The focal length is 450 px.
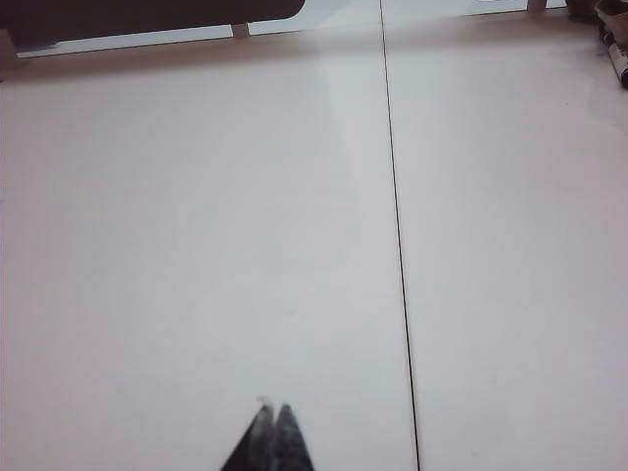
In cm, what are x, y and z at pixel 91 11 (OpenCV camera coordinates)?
(-30.6, -30.9, 62.6)

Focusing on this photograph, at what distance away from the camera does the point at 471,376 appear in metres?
0.21

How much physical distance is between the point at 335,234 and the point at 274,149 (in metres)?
0.13

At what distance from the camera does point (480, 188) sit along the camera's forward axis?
31.9 cm

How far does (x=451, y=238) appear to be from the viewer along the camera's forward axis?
28.5 centimetres

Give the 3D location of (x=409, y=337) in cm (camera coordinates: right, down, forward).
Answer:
(4.9, 5.3, 23.2)

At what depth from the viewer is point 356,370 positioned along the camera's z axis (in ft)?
0.73

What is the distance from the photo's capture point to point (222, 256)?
29.8 centimetres

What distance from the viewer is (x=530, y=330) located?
22.7 cm

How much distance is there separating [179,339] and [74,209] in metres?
0.18

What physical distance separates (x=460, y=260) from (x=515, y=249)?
0.112 ft

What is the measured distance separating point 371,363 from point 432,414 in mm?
37

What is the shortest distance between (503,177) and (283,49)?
14.95 inches

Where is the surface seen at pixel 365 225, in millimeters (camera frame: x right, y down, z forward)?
(35, -7, 305)

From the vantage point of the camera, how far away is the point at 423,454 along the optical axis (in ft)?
0.62

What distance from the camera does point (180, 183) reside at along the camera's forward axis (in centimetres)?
37.2

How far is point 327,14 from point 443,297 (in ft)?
1.91

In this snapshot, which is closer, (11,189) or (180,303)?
(180,303)

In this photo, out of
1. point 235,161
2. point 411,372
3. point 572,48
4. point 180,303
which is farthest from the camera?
point 572,48

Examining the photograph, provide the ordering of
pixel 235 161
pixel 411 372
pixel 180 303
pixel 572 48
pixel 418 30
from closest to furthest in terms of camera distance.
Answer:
1. pixel 411 372
2. pixel 180 303
3. pixel 235 161
4. pixel 572 48
5. pixel 418 30

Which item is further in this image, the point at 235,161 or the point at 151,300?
the point at 235,161

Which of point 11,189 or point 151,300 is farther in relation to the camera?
point 11,189

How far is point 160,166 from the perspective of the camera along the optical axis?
39.7 centimetres
